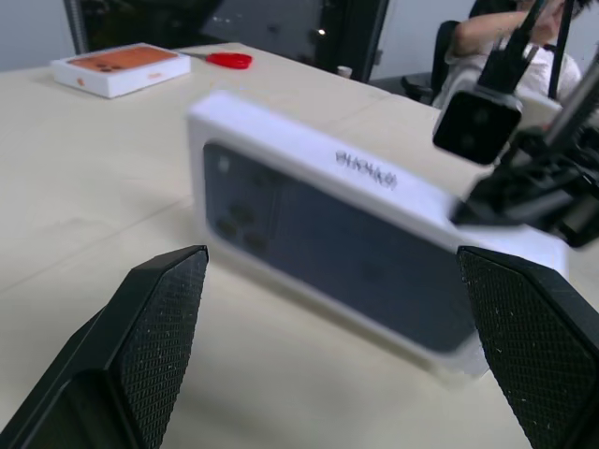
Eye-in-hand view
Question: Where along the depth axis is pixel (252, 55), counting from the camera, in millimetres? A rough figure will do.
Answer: around 787mm

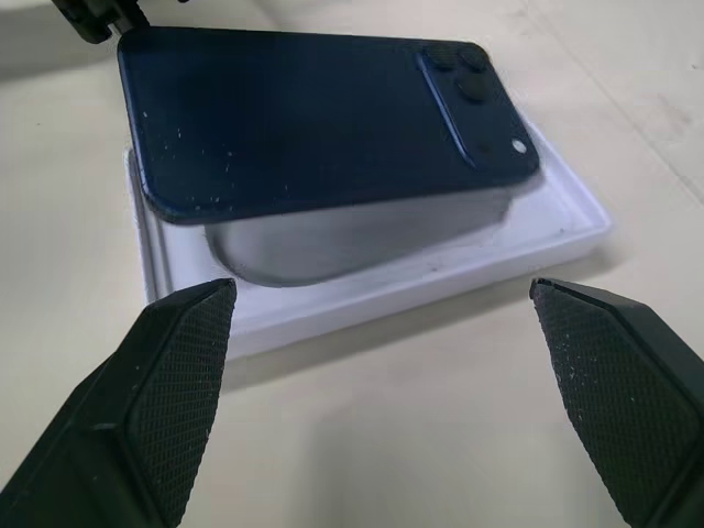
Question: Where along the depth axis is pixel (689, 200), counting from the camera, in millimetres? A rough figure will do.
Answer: around 219mm

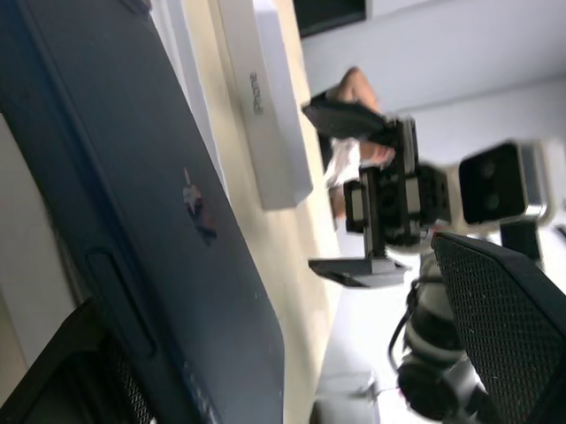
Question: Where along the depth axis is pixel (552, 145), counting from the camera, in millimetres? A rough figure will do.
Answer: around 169mm

